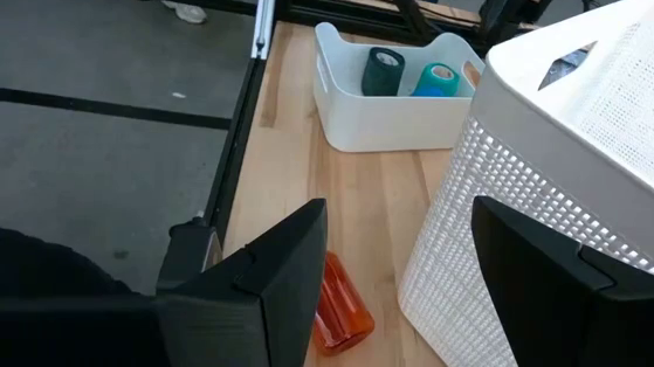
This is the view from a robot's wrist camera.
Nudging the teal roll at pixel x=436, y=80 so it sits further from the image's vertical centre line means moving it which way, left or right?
right

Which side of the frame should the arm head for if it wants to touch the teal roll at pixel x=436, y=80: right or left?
right

